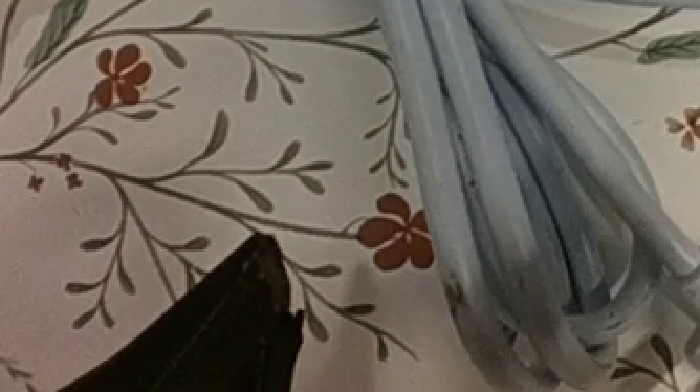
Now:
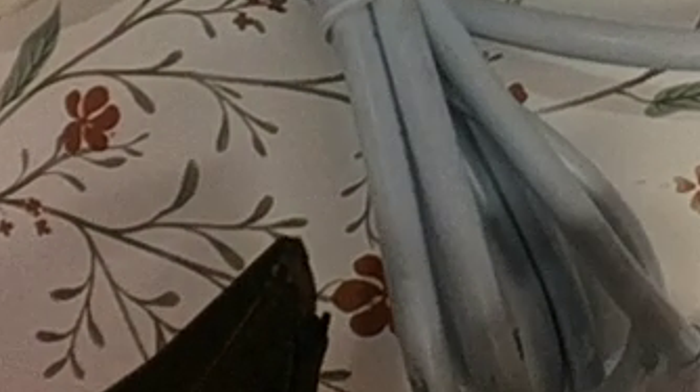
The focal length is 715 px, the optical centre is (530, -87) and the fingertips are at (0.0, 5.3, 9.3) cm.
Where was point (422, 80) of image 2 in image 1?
[452, 14]
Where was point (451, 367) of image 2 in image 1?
[483, 285]
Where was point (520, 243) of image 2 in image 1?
[531, 175]
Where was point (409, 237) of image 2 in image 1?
[443, 163]
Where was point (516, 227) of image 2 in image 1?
[527, 160]
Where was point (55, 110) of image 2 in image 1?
[87, 68]
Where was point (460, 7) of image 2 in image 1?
out of view
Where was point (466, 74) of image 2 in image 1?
[488, 13]
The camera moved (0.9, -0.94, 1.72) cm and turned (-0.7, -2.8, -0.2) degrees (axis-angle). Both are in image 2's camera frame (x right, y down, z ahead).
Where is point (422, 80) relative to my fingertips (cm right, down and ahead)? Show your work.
In image 1: (452, 14)
Lens distortion: small
With the camera's turn undone = (452, 14) rotated by (0.7, 2.8, 0.2) degrees = (487, 4)
Shift in y = 4 - 80 = -76 px
Pixels from centre = 4 - (-87) = 91 px
Depth = (focal length · move down - pixels from centre · move ahead) / shift = (715 · (-0.94) - 91 · 1.72) / (-76) = (-672.1 - 156.52) / (-76) = -828.62 / (-76) = 10.9 cm
Right of the camera = (x - centre x) · depth / focal length = (422 - 530) · 10.9 / 715 = -1.6 cm
Down from the camera = (y - centre y) · depth / focal length = (80 - (-87)) · 10.9 / 715 = 2.5 cm
Offset = (right, down, depth) - fingertips = (-1.6, 2.5, 10.9) - (0.0, 5.3, 9.3) = (-1.6, -2.8, 1.6) cm
If I closed now, would that point be between the fingertips? no
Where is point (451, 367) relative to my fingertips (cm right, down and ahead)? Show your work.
In image 1: (483, 285)
Lens distortion: too large to triangulate
Depth by eye ≈ 9.1 cm
Right of the camera ≈ -1.2 cm
Down from the camera ≈ 6.7 cm
Offset = (right, down, depth) - fingertips = (-1.2, 6.7, 9.1) - (0.0, 5.3, 9.3) = (-1.2, 1.4, -0.2) cm
If I closed now, would that point be between the fingertips? maybe
